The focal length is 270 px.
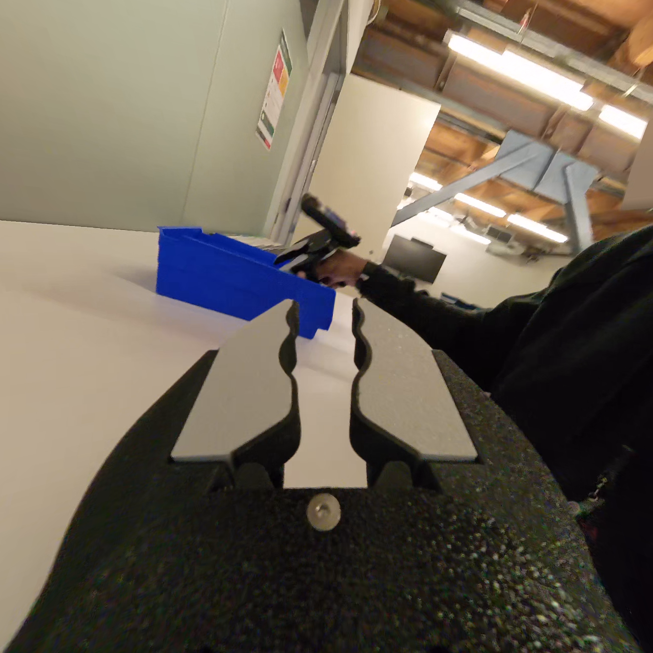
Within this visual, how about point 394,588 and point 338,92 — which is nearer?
point 394,588

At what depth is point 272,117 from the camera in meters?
1.451

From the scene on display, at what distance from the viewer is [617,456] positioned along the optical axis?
8.12 inches

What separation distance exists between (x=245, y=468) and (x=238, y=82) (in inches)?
54.94

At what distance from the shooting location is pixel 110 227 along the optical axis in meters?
0.711

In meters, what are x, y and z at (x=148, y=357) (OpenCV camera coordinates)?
(-0.179, 0.031, 0.275)

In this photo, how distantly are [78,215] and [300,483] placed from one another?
76.8 cm

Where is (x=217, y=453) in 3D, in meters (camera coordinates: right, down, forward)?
(-0.025, 0.029, 0.063)

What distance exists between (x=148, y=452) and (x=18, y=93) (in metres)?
0.719

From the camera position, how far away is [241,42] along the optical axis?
961 mm

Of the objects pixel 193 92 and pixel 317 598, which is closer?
pixel 317 598

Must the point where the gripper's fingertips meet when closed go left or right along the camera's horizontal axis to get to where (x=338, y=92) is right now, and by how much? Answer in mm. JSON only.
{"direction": "right", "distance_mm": 118}

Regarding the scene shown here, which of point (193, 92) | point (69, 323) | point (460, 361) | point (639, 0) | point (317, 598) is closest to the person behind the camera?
point (317, 598)

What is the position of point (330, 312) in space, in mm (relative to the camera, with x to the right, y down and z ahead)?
(7, -25, 466)

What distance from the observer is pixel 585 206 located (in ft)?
9.890

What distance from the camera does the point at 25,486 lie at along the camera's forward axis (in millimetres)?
140

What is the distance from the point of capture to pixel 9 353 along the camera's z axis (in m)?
0.214

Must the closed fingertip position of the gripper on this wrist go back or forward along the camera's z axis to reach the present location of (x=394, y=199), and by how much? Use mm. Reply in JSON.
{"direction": "forward", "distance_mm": 2535}

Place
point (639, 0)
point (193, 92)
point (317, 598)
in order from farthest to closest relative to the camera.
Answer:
point (639, 0) > point (193, 92) > point (317, 598)

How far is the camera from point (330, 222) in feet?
1.572

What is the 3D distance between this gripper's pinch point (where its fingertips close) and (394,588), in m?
0.114

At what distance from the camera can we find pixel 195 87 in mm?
823

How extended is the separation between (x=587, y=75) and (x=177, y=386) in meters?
3.637

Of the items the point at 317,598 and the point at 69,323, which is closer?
the point at 317,598

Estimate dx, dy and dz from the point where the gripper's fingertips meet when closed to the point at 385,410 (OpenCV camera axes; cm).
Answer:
(1.6, 3.3, -6.9)

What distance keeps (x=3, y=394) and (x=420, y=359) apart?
265 mm

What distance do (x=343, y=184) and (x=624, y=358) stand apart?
2.856 m
